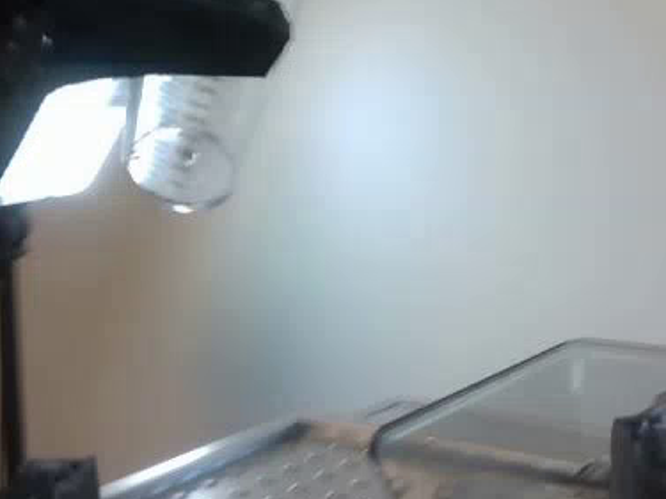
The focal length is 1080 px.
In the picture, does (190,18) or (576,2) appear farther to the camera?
(576,2)

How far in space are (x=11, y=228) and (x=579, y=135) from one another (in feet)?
2.047

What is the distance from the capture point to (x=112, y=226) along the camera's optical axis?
5.482ft

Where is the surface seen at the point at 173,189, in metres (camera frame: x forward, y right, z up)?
(0.374, -0.055, 0.021)

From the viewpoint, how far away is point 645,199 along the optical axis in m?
1.190

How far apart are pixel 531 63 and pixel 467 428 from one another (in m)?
0.963

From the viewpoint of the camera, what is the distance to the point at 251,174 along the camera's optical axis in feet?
4.892

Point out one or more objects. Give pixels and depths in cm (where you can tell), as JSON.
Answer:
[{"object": "thin black stand", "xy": [9, 341], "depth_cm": 108.3}, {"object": "measuring glass", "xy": [183, 125]}, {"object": "bean hopper", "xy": [592, 403], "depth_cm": 43.1}]

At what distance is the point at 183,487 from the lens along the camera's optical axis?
1.490 ft

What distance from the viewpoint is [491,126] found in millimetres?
1286

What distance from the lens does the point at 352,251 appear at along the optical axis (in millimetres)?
1404

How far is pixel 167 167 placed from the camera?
366 mm

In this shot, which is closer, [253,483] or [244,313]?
[253,483]

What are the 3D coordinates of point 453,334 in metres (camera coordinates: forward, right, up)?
(1.325, 0.148, -0.105)

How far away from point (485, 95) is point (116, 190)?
636mm

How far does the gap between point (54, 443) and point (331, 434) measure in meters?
1.369

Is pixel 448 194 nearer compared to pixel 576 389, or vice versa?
pixel 576 389

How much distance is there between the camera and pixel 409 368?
4.463ft
